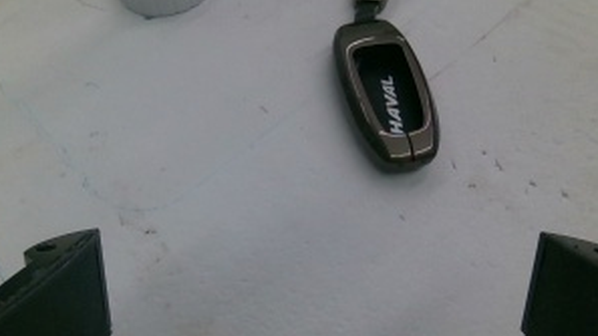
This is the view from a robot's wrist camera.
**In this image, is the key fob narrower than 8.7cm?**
Yes

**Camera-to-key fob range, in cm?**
20.6

